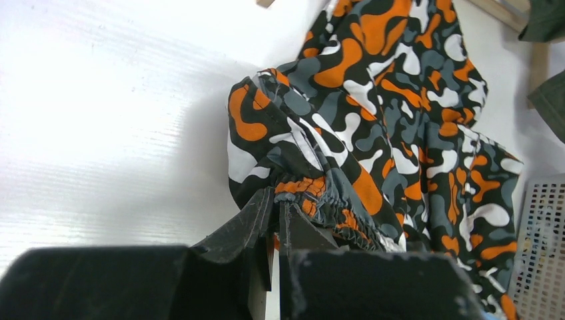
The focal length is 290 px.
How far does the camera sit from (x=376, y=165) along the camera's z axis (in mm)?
292

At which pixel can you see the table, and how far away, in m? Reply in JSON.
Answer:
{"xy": [100, 101], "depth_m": 0.216}

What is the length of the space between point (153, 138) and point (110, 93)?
45 millimetres

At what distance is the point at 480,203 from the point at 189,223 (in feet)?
1.353

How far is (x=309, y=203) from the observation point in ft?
0.453

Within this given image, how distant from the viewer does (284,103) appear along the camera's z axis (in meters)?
0.173

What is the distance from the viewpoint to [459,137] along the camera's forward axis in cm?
38.5

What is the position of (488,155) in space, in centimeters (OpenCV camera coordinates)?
(30.4, -1.2, 43.1)

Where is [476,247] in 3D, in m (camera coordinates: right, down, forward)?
(0.275, 0.122, 0.413)

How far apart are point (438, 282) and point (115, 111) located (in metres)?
0.246

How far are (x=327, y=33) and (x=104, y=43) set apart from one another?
0.202 metres

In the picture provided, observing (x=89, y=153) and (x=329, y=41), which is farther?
(x=329, y=41)

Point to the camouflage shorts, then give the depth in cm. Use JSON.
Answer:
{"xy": [399, 101], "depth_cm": 37.4}

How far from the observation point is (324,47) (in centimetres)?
29.4

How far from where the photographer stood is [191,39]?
9.74 inches

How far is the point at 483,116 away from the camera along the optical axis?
482 millimetres

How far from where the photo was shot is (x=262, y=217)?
101mm

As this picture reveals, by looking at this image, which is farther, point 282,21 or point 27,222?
point 282,21

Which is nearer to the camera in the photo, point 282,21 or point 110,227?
point 110,227
